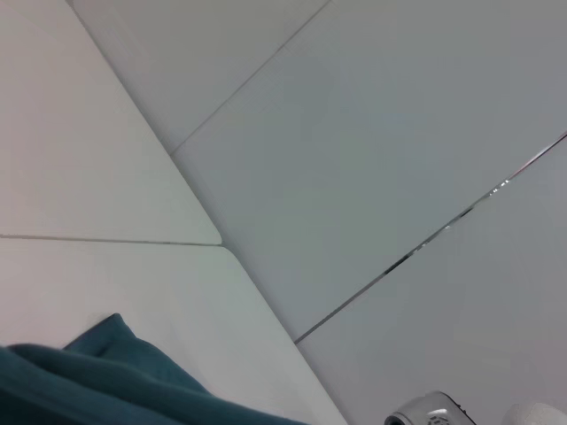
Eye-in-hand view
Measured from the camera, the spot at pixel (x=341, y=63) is 0.826 m away.
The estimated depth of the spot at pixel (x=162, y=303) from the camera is 0.602 m.
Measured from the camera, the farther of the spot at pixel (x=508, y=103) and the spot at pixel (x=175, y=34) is the spot at pixel (x=175, y=34).
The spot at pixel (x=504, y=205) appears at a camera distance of 0.722 m.
